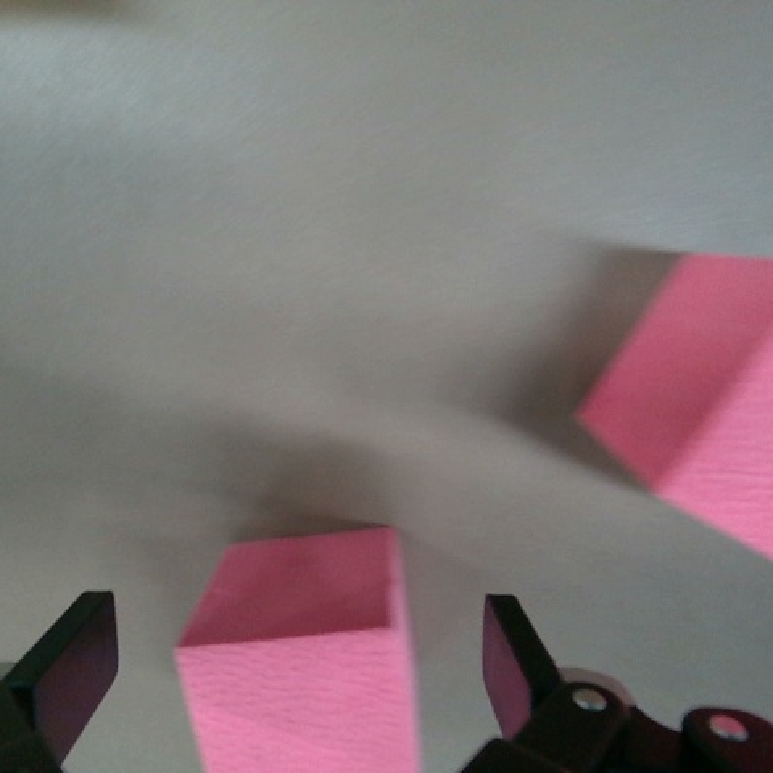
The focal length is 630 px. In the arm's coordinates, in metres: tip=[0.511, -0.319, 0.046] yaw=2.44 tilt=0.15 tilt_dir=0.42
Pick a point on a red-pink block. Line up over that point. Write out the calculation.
Red-pink block: at (295, 644)
Spot straight below the gripper: (301, 620)
Error right in the picture ≈ -0.001 m
Error up in the picture ≈ -0.003 m
Picture right, in the arm's axes = (cos(yaw), sin(yaw)) = (cos(2.44), sin(2.44)) = (-0.764, 0.645)
Picture up, in the arm's axes = (-sin(yaw), cos(yaw)) = (-0.645, -0.764)
Move = error right × picture right + error up × picture up = -0.001 × (-0.764, 0.645) + (-0.003) × (-0.645, -0.764) = (0.003, 0.002) m
New position = tip + move = (0.511, -0.319) + (0.003, 0.002) = (0.514, -0.317) m
Distance to move = √(0.003² + 0.002²) = 0.004 m
Lined up before moving (within 0.02 m)? 0.004 < 0.02, so yes
